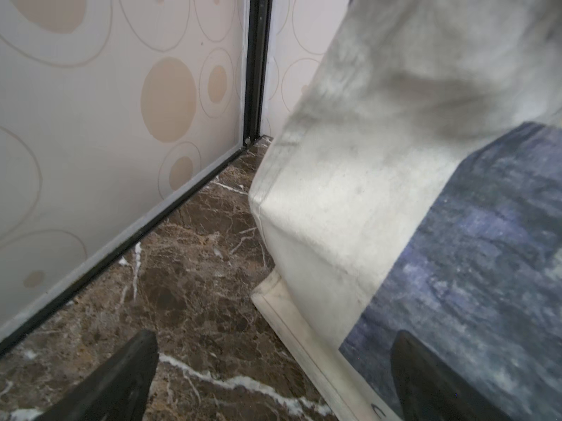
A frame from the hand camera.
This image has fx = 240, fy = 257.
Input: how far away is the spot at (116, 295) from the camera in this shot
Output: about 0.223 metres
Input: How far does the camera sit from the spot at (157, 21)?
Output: about 0.265 metres
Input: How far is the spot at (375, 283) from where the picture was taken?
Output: about 0.126 metres
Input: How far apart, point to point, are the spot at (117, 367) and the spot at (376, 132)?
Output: about 0.150 metres
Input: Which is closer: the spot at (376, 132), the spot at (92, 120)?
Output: the spot at (376, 132)
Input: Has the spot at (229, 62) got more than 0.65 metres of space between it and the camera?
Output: no
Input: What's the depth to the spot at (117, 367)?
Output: about 0.071 metres
